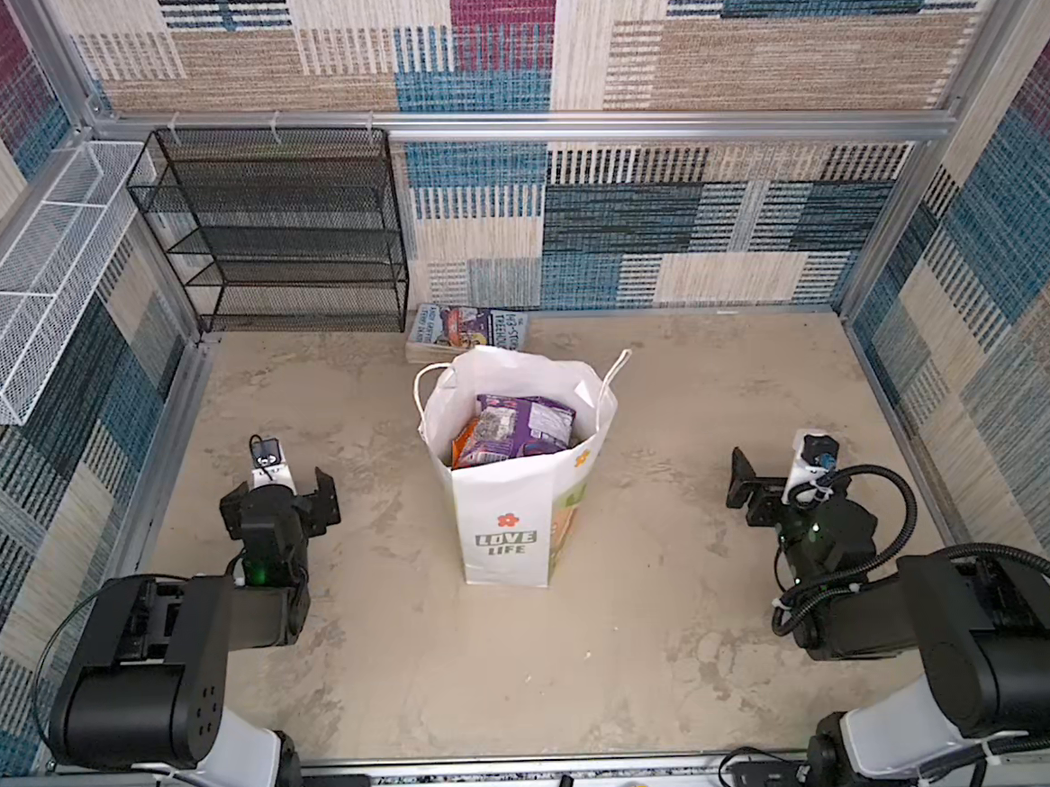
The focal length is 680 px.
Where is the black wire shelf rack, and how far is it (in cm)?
(232, 205), 108.1 cm
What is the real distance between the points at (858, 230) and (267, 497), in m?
1.038
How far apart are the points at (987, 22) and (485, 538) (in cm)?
92.7
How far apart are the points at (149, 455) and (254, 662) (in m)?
0.434
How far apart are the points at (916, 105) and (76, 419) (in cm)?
126.1
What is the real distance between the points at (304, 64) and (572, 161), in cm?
40.9
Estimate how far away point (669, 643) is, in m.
0.869
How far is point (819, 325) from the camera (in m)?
1.248
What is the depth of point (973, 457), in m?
0.971
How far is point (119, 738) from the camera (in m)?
0.438
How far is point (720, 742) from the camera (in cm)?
79.5
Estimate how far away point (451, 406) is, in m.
0.850
